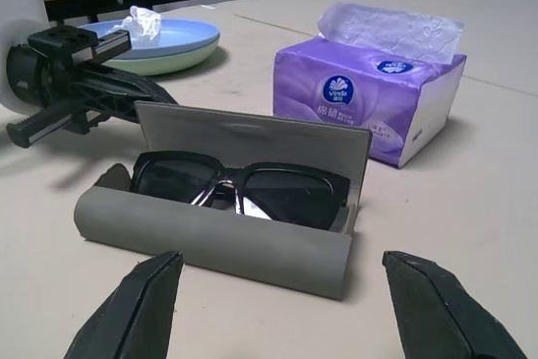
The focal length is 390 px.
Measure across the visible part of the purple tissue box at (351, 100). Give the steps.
Physical size: about 14.6 cm
Endpoints: (273, 91), (448, 113)
Apparent size = sqrt((448 - 273)^2 + (113 - 91)^2) = 176 px
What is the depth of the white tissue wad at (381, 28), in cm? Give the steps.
Physical size: about 10.4 cm
Endpoints: (322, 17), (458, 44)
Apparent size = sqrt((458 - 322)^2 + (44 - 17)^2) = 139 px
Depth = focal length * physical size / apparent size = 390 * 10.4 / 139 = 29.2 cm
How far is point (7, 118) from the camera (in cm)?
36.7
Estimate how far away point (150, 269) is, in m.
0.107
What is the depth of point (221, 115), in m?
0.231
